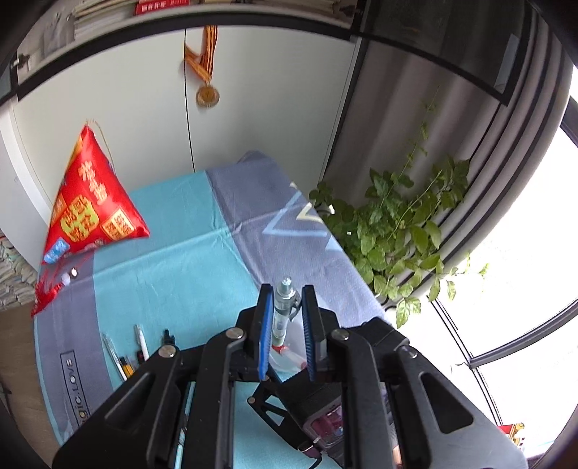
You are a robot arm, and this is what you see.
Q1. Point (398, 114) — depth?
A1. Approximately 56.5 centimeters

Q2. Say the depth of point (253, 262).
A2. Approximately 31.6 centimeters

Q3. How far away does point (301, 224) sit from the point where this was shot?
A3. Approximately 37.2 centimeters

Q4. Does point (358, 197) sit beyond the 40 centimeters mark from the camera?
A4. Yes

